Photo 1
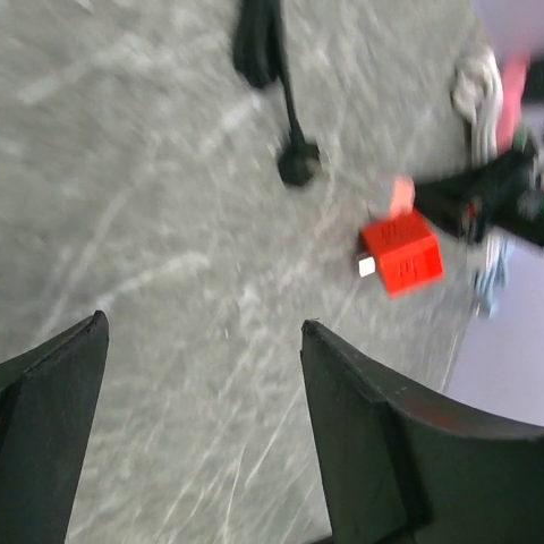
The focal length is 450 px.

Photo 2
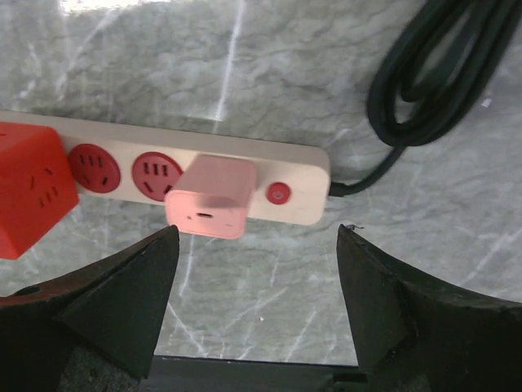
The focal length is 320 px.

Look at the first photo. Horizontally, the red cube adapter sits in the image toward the right.
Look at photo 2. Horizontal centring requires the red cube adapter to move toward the right.
